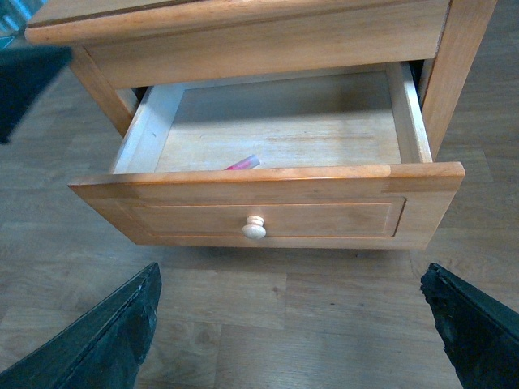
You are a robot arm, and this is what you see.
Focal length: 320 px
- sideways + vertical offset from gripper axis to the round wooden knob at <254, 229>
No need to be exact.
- left: 2 cm, then down: 13 cm
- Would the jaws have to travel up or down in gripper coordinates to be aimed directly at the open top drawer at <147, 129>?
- down
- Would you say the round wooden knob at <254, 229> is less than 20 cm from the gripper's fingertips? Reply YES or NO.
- NO
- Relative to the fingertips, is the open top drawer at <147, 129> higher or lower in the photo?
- higher
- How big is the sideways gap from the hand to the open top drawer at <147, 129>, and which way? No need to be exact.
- left: 16 cm
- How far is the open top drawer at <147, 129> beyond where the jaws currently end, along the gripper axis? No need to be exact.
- 35 cm
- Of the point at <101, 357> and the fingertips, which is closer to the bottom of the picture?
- the point at <101, 357>
